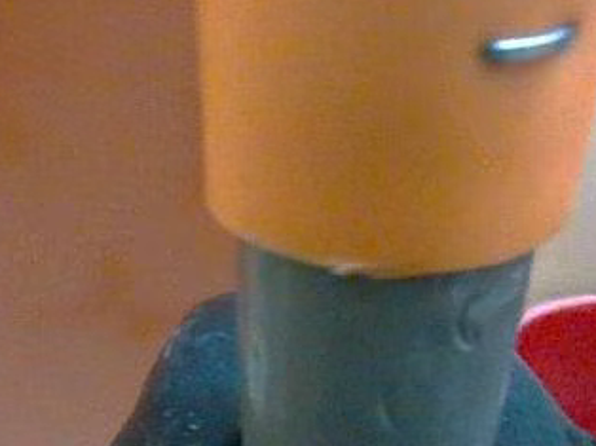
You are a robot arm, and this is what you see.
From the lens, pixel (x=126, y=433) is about 6 cm away.
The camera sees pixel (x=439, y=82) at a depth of 5 cm.
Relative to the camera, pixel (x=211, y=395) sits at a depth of 6 cm.
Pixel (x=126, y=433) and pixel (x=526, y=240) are 4 cm apart.
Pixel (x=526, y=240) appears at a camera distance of 6 cm.
